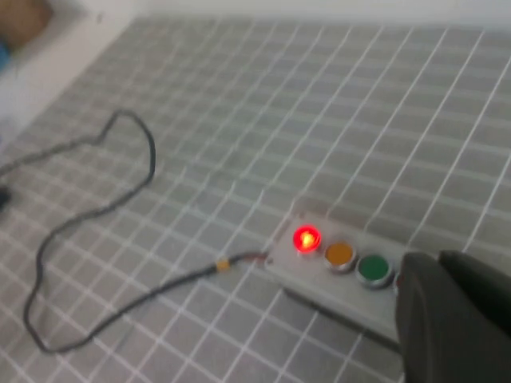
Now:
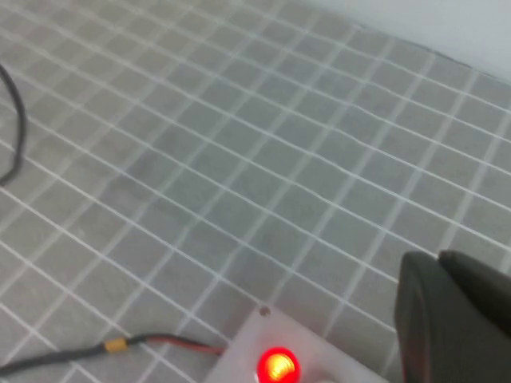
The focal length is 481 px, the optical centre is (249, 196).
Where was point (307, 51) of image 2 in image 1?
[343, 58]
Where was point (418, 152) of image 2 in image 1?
[431, 103]
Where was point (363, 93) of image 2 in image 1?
[387, 74]
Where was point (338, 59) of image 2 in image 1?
[366, 56]
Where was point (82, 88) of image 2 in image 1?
[190, 124]
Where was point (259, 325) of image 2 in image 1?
[298, 220]
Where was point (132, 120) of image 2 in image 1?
[223, 135]
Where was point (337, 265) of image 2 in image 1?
[369, 191]
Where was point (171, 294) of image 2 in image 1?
[255, 232]
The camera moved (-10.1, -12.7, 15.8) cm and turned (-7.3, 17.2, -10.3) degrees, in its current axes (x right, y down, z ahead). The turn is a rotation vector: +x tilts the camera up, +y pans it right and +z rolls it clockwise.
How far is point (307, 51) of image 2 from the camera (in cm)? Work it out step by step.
Same point in image 1: (343, 58)
Lens distortion: small
With the camera's turn undone = (343, 58) rotated by (7.3, -17.2, 10.3) degrees = (228, -1)
Disparity in x = 228 - 307 = -79 px
Pixels from centre = 228 - 249 = -21 px
Depth = (focal length · move right - pixels from centre · move ahead) / disparity = (481 · (-10.1) - (-21) · 15.8) / (-79) = (-4858.1 - (-331.8)) / (-79) = -4526.3 / (-79) = 57.3 cm
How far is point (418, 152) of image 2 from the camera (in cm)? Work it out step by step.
Same point in image 1: (431, 103)
Lens distortion: small
With the camera's turn undone = (431, 103) rotated by (7.3, -17.2, 10.3) degrees = (300, 67)
Disparity in x = 300 - 418 = -118 px
Pixels from centre = 300 - 249 = 51 px
Depth = (focal length · move right - pixels from centre · move ahead) / disparity = (481 · (-10.1) - 51 · 15.8) / (-118) = (-4858.1 - 805.8) / (-118) = -5663.9 / (-118) = 48.0 cm
